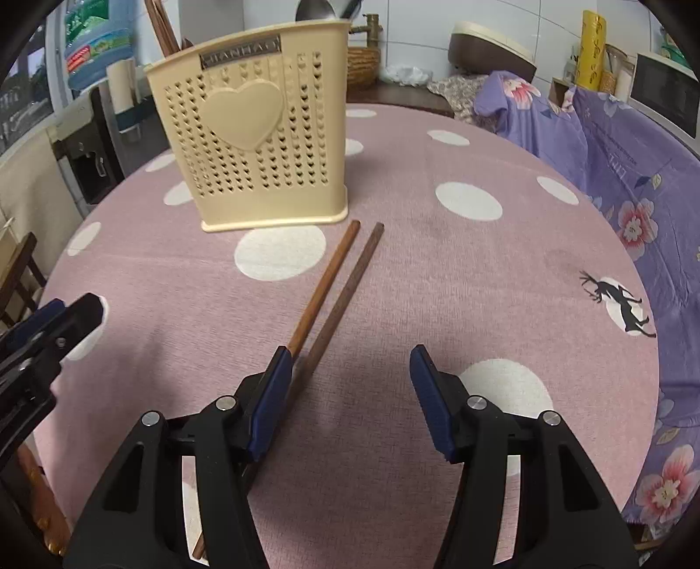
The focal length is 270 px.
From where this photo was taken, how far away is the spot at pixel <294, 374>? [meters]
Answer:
About 0.134 m
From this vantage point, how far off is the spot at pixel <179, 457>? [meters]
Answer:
About 0.060 m
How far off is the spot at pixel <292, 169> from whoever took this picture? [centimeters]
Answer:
About 17.6 cm
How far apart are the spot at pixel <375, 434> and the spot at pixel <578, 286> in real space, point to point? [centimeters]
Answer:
About 20.3 cm
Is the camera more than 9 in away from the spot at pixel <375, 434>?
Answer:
No
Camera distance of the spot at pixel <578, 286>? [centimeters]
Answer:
About 16.9 cm
